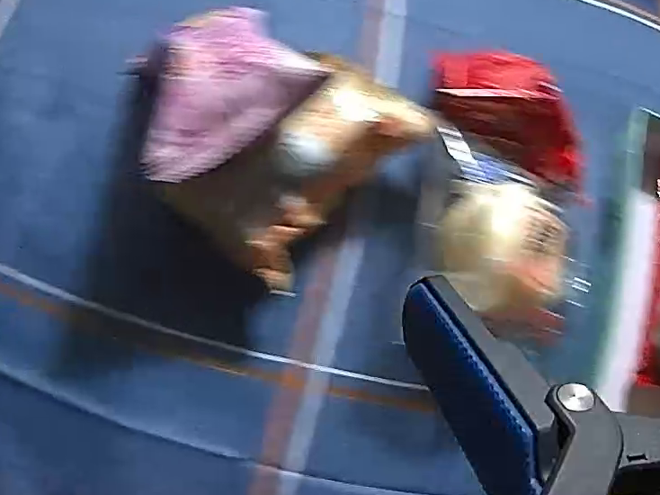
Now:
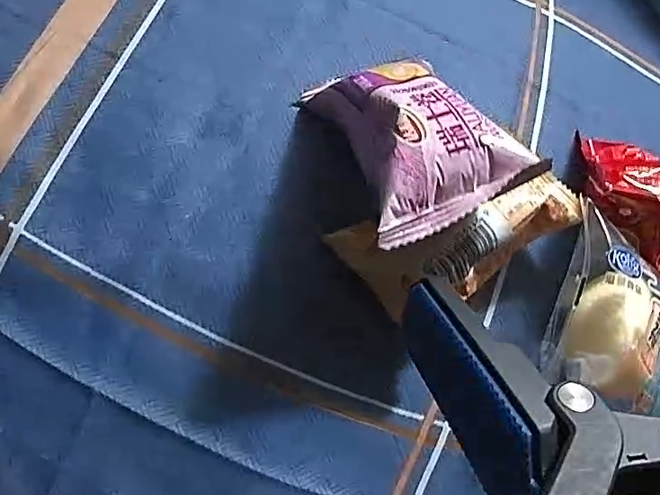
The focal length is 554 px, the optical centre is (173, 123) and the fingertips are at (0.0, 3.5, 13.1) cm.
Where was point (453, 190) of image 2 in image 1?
[239, 118]
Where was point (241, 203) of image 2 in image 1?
[82, 170]
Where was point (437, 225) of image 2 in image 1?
[228, 154]
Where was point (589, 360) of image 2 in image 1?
[457, 279]
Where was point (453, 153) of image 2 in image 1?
[236, 82]
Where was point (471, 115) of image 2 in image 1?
[260, 44]
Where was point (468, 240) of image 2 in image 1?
[277, 167]
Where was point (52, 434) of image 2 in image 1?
out of view
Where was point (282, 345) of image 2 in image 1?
[132, 298]
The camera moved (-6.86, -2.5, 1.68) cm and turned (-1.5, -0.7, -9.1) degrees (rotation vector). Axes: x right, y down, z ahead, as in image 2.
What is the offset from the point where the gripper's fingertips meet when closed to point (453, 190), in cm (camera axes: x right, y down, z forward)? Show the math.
In image 1: (239, 118)
Lens distortion: too large to triangulate
Depth ≈ 16.1 cm
Right of the camera ≈ 9.0 cm
Down from the camera ≈ 2.1 cm
Offset = (right, down, depth) − fingertips = (9.0, 2.1, 16.1) − (0.0, 3.5, 13.1) = (9.0, -1.4, 3.0) cm
Is that point where the fingertips would close? no
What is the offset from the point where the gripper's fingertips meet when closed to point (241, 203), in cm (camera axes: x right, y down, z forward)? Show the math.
In image 1: (82, 170)
Lens distortion: small
Without the rotation = (82, 170) rotated by (1.5, 0.7, 9.1) degrees = (84, 141)
Disparity in x = 84 − 241 = -157 px
Pixels from centre = 84 − 173 = -89 px
Depth = (focal length × move right − pixels from centre × move ahead) / disparity = (554 × (-6.86) − (-89) × 1.68) / (-157) = (-3800.44 − (-149.52)) / (-157) = -3650.92 / (-157) = 23.3 cm
Right of the camera = (x − centre x) × depth / focal length = (241 − 173) × 23.3 / 554 = 2.9 cm
Down from the camera = (y − centre y) × depth / focal length = (203 − 123) × 23.3 / 554 = 3.4 cm
Offset = (right, down, depth) − fingertips = (2.9, 3.4, 23.3) − (0.0, 3.5, 13.1) = (2.9, -0.1, 10.2) cm
Is that point where the fingertips would close? no
